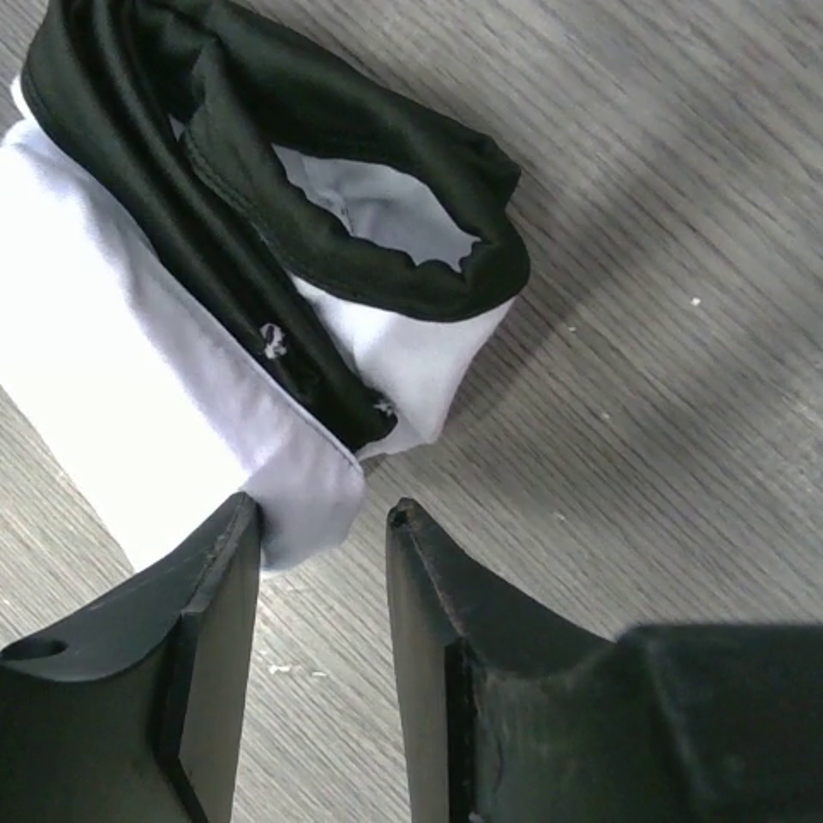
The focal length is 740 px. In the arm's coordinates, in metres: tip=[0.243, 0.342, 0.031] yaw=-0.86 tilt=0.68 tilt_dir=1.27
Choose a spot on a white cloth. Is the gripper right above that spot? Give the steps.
White cloth: pixel (174, 429)
Spot straight below the gripper: (318, 510)
Error right in the picture ≈ -0.023 m
Error up in the picture ≈ 0.019 m
Picture right, in the arm's axes = (cos(yaw), sin(yaw)) = (cos(-0.86), sin(-0.86)) = (0.652, -0.758)
Picture up, in the arm's axes = (-sin(yaw), cos(yaw)) = (0.758, 0.652)
Move = error right · picture right + error up · picture up = -0.023 · (0.652, -0.758) + 0.019 · (0.758, 0.652) = (-0.001, 0.030) m
Target = tip + move = (0.243, 0.342) + (-0.001, 0.030) = (0.242, 0.372) m
Length of the move = √((-0.001)² + 0.030²) = 0.030 m
Lined up (within 0.02 m)? 0.030 ≥ 0.02, so no
